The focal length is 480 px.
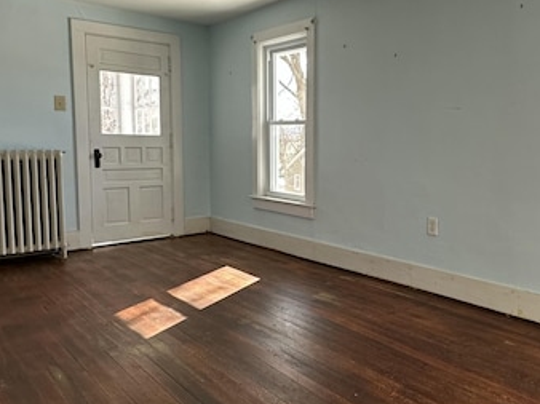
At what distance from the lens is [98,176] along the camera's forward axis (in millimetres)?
5328

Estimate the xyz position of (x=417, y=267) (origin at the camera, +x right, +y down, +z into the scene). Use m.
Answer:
(1.12, 0.49, 3.49)

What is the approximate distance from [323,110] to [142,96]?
2235 mm

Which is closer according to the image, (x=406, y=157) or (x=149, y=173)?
(x=406, y=157)

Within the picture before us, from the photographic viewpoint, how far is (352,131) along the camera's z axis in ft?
13.2

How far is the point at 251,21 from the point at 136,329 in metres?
3.45

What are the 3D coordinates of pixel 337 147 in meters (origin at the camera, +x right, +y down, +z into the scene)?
(0.62, -0.48, 4.19)

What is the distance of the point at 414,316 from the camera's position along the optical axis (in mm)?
2981

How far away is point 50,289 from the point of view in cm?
393

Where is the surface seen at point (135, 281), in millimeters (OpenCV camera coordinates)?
(-1022, 625, 4053)

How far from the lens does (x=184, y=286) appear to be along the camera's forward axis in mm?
3862

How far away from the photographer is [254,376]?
7.71 ft

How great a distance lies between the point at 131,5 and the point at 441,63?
3.32 metres

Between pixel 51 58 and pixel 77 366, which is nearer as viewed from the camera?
pixel 77 366

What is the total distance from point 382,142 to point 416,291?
119cm

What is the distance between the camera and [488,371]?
223 centimetres

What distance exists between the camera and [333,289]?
11.9ft

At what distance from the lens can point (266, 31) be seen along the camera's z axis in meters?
4.91

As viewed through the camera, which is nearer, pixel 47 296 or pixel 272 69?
pixel 47 296

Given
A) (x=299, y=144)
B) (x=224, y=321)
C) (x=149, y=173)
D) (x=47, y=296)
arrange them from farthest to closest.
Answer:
1. (x=149, y=173)
2. (x=299, y=144)
3. (x=47, y=296)
4. (x=224, y=321)

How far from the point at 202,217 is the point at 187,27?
224cm

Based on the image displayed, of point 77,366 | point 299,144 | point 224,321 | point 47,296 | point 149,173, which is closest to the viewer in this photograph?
point 77,366

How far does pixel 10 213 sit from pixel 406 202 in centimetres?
348
